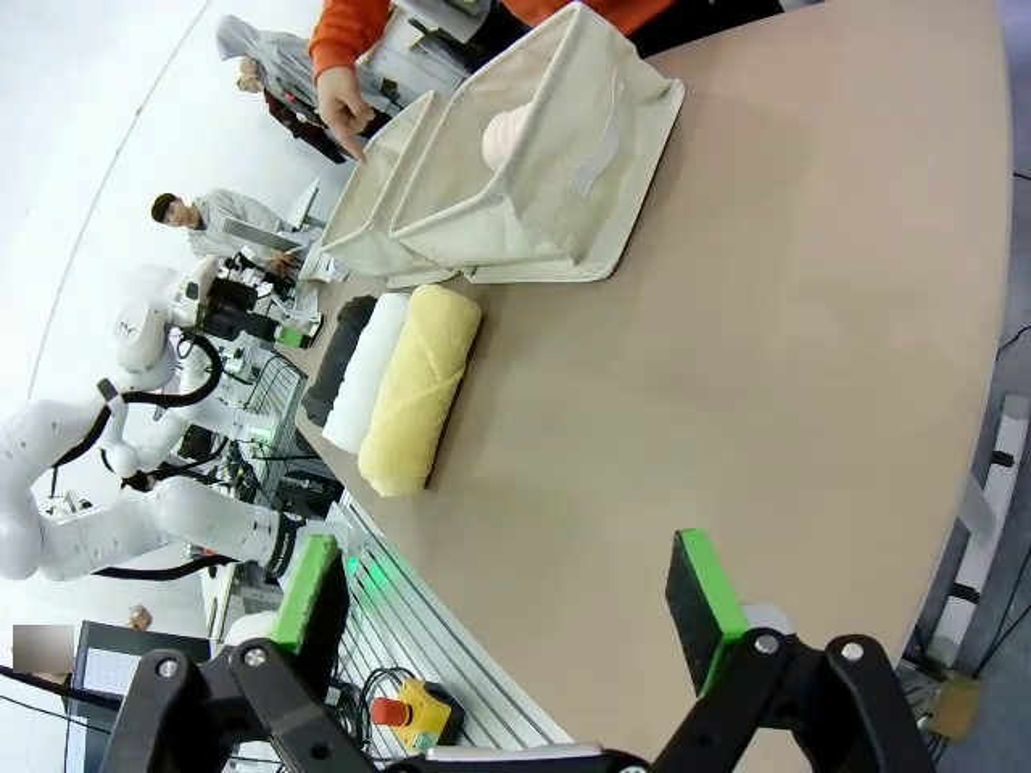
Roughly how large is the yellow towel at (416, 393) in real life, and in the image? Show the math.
True span ≈ 22.1 cm
Opposite edges: (382, 495), (451, 292)
Span in pixels = sqrt((451 - 382)^2 + (495 - 292)^2) = 214 px
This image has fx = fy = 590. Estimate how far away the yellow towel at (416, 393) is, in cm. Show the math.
Distance from the camera = focal length * true span / span in pixels = 590 * 22.1 / 214 = 60.9 cm
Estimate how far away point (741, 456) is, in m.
0.32
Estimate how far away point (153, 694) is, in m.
0.08
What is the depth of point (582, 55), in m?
0.42
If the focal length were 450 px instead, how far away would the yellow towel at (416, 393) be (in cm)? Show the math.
Distance from the camera = focal length * true span / span in pixels = 450 * 22.1 / 214 = 46.5 cm
